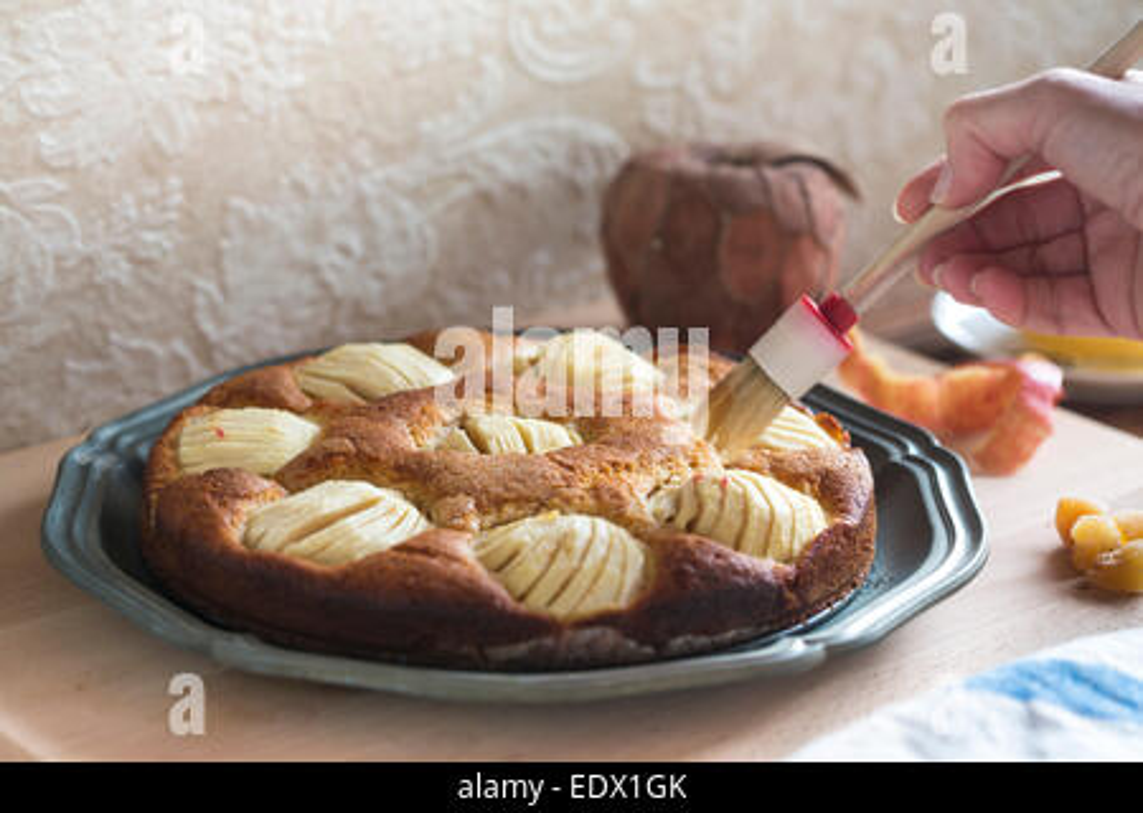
the apple cake at x=499, y=506 longest dimension (inches): 9.7
the brown ceramic pot aperture needed (inches): 4.5
the metal serving platter depth from viewpoint (inches): 25.0
measured distance the metal serving platter at x=875, y=611 to the apple cake at x=499, y=506 (inches): 5.1
physical length of the metal serving platter (inches): 12.9
the brown ceramic pot vs the apple cake at x=499, y=506 nearer: apple cake
